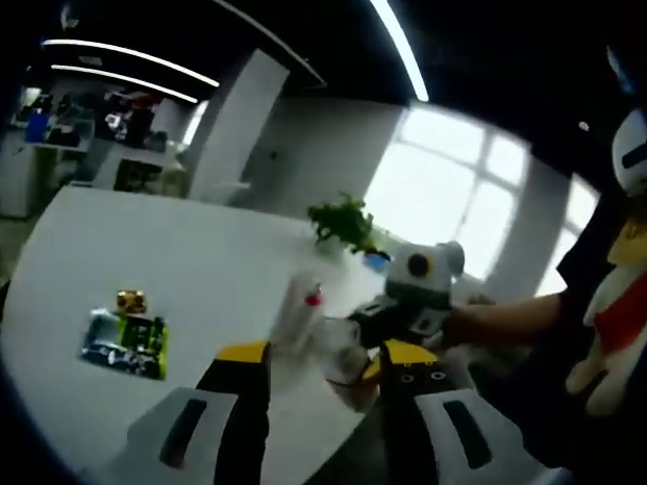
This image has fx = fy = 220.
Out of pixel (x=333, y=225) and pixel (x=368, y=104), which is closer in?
Pixel (x=333, y=225).

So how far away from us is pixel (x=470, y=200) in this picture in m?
2.09 m.

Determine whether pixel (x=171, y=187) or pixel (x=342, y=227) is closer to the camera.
Pixel (x=342, y=227).

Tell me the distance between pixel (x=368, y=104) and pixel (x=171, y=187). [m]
3.06 m.

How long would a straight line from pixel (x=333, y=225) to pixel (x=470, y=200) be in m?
1.92 m.

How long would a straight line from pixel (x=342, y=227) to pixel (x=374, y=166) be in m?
1.89 m.

